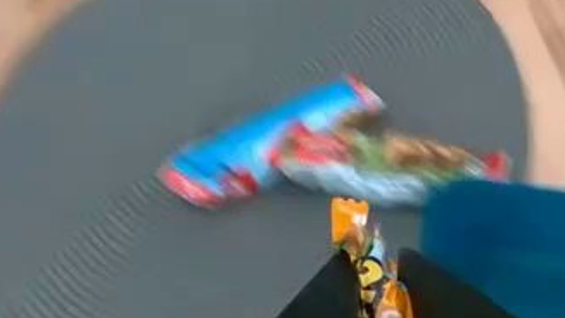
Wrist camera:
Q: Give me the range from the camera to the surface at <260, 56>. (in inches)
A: Roughly 15.5 inches from the viewpoint.
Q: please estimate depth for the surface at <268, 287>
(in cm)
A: 30.6 centimetres from the camera.
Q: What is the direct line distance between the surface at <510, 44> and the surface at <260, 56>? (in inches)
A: Roughly 6.6 inches.
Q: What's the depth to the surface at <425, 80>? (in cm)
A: Its depth is about 35.6 centimetres.
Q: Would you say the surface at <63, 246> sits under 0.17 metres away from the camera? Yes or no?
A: No
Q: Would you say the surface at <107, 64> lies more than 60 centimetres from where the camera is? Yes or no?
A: No
